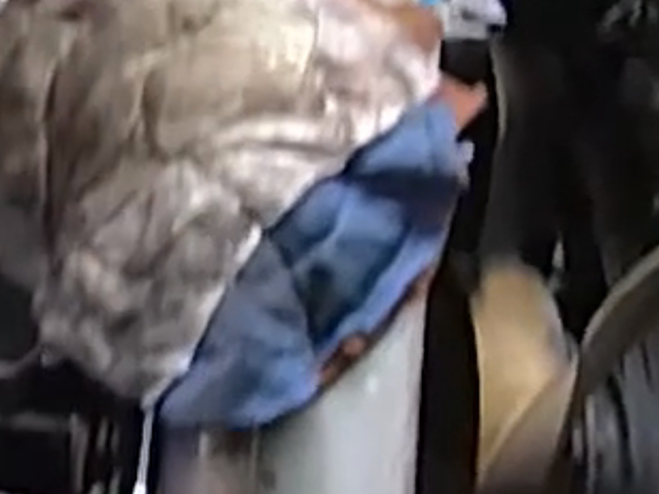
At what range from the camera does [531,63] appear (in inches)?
30.63

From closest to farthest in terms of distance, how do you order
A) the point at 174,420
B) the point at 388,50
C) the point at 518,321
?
the point at 174,420 → the point at 388,50 → the point at 518,321

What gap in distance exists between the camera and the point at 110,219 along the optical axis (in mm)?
435

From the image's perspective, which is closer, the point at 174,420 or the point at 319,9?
the point at 174,420

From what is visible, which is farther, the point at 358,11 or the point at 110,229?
the point at 358,11

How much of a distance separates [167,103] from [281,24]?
0.172 feet

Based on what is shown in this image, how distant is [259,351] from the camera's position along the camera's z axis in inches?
16.67

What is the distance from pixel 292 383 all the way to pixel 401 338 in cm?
5.0

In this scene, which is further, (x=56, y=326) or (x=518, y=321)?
(x=518, y=321)

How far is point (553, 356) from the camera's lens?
65.8 cm

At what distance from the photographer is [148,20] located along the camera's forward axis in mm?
455

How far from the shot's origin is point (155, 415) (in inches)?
16.82

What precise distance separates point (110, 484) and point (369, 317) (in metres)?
0.10

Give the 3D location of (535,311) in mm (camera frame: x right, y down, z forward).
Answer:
(100, 31, 675)

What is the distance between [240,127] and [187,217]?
0.04 metres

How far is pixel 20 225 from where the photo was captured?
0.45 metres

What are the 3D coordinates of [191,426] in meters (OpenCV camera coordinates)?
(-0.044, 0.057, 0.420)

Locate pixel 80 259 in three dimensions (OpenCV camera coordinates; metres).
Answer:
(-0.083, 0.005, 0.432)

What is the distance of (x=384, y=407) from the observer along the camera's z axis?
0.46 meters

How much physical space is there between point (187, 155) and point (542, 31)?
507mm

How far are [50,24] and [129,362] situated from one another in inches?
4.84

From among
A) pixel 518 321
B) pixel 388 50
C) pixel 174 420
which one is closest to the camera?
pixel 174 420

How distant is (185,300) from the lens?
42.3cm
